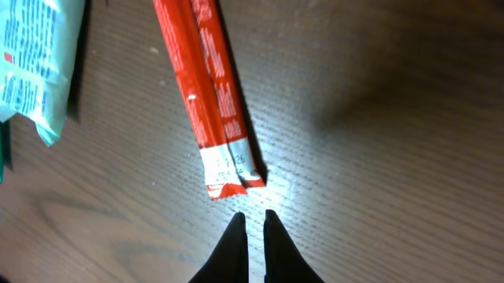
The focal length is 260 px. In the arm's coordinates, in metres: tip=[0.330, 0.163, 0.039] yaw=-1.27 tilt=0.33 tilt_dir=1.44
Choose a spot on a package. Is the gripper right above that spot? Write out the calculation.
Package: at (209, 90)
Spot straight below the gripper: (277, 179)
Error right in the image: about -0.033 m
Error up in the image: about 0.049 m
Image right, in the arm's axes = (cos(yaw), sin(yaw)) = (cos(-1.27), sin(-1.27)) = (0.296, -0.955)
Image up, in the arm's axes = (-sin(yaw), cos(yaw)) = (0.955, 0.296)
Move = error right * image right + error up * image up = -0.033 * (0.296, -0.955) + 0.049 * (0.955, 0.296) = (0.037, 0.046) m
Target = tip + move = (0.330, 0.163) + (0.037, 0.046) = (0.367, 0.209) m
Length of the move = sqrt(0.037^2 + 0.046^2) = 0.059 m
Lined up (within 0.02 m)? 0.059 >= 0.02, so no
